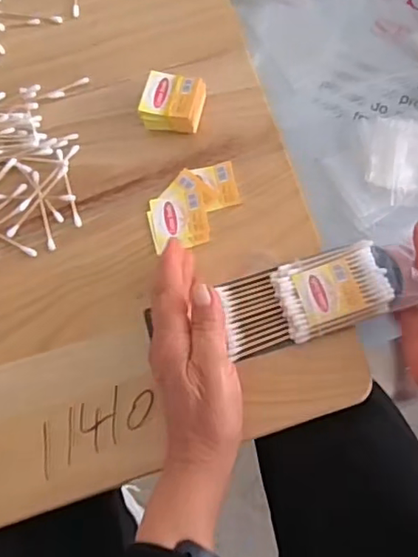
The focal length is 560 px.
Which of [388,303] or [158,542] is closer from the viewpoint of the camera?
[158,542]

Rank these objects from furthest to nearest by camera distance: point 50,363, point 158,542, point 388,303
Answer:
1. point 50,363
2. point 388,303
3. point 158,542

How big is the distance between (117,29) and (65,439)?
35.4 centimetres

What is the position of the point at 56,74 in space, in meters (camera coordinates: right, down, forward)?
(-0.134, -0.183, 0.507)

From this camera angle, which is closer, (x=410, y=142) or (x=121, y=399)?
(x=121, y=399)

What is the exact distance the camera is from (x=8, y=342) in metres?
0.455

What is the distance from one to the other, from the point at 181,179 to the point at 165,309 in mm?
134

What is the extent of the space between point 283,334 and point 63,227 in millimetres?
195

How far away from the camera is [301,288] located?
40.9 cm

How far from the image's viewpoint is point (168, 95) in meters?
0.455

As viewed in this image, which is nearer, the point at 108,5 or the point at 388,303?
the point at 388,303

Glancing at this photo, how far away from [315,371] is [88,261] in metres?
0.195

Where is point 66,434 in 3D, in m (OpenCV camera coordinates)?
(-0.097, 0.107, 0.423)

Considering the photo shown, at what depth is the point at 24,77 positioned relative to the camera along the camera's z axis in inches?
20.10

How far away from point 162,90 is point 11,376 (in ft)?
0.818

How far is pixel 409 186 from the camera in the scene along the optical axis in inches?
18.82

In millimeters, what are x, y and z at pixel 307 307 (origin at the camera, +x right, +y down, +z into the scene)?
(72, 20, 405)

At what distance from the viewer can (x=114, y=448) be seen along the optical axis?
41.5 centimetres

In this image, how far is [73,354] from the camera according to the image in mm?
441

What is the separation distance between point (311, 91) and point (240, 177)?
143 mm

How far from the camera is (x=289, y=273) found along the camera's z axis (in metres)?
0.414

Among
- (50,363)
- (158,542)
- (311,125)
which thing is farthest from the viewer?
(311,125)

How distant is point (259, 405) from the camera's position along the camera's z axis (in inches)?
16.04
